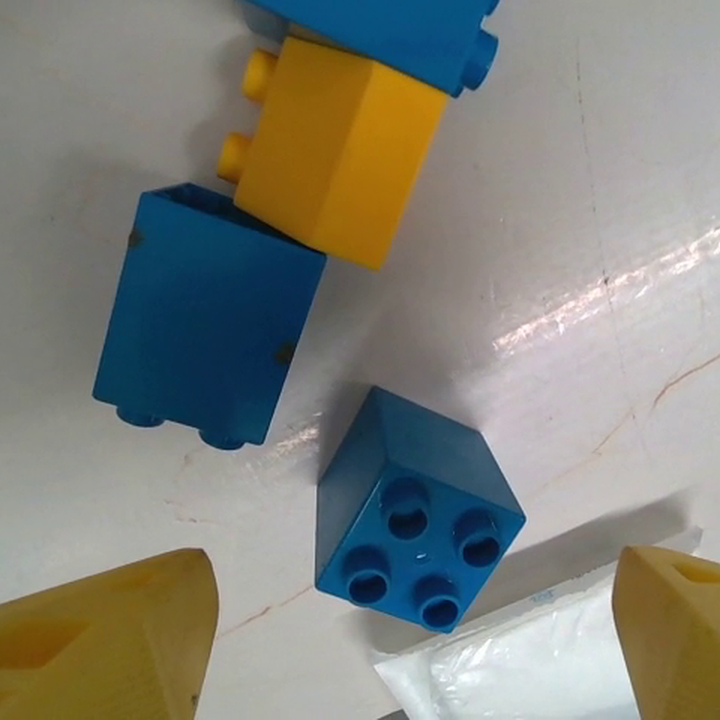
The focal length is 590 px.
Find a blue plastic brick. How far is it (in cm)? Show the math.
Pixel: (215, 291)
Edge pixels: (169, 420), (239, 210)
Apparent span = √((239 − 169)² + (420 − 210)²) = 221 px
True span ≈ 4.0 cm
Depth = focal length × true span / apparent span = 590 × 4.0 / 221 = 10.7 cm
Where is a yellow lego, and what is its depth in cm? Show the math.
Pixel: (329, 168)
Edge pixels: (287, 234), (358, 56)
Apparent span = √((358 − 287)² + (234 − 56)²) = 192 px
True span ≈ 3.1 cm
Depth = focal length × true span / apparent span = 590 × 3.1 / 192 = 9.5 cm
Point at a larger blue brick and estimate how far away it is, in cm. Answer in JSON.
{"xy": [435, 41], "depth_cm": 9.2}
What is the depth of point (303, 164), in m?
0.10
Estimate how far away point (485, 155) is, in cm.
12.9
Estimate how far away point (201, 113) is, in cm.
11.9
